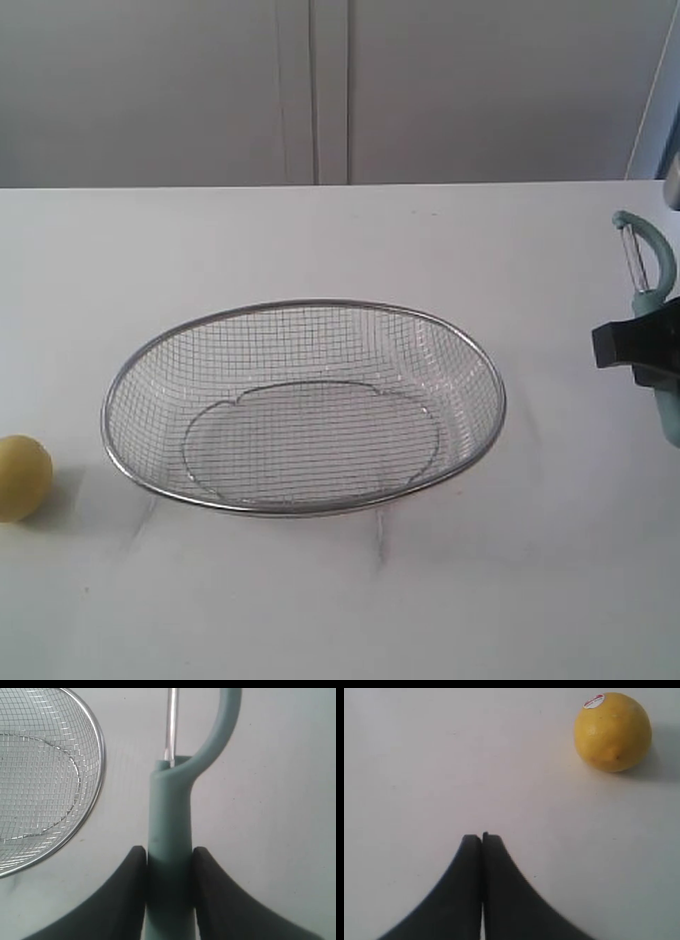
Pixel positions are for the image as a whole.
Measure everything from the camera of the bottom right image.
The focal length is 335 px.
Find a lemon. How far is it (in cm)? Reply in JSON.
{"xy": [612, 732], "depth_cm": 23.5}
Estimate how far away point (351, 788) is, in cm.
28.6
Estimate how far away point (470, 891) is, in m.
0.081
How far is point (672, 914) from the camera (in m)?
0.199
